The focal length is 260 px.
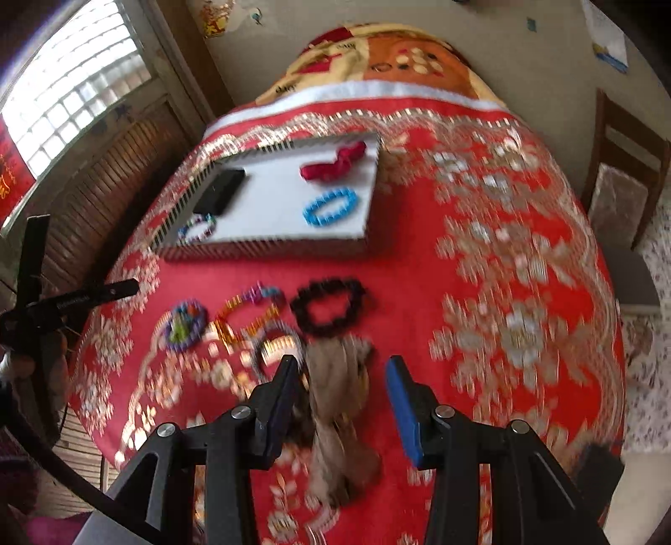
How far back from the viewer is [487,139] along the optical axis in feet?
1.053

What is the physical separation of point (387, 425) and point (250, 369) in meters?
0.135

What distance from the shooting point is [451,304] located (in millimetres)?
219

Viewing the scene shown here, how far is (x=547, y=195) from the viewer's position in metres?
0.252

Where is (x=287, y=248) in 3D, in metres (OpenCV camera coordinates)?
(-0.053, -0.051, 0.266)

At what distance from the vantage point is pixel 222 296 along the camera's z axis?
0.283m

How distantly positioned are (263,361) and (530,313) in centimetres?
26.0

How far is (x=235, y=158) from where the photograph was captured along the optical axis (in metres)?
0.416

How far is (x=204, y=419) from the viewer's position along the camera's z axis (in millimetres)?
213

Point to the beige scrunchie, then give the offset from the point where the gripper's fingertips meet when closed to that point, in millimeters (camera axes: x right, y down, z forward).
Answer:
(339, 402), offset (1, 38, 42)

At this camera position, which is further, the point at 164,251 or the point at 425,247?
the point at 164,251

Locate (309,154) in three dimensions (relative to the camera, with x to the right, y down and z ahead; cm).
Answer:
(-4.7, -24.5, 39.2)

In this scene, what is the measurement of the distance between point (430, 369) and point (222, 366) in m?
0.197

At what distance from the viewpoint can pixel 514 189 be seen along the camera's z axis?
27.0 cm

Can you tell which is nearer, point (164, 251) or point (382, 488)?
point (382, 488)

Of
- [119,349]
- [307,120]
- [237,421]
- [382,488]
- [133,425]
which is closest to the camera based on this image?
[237,421]

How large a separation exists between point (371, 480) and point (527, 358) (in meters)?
0.165

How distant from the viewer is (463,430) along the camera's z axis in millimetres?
67
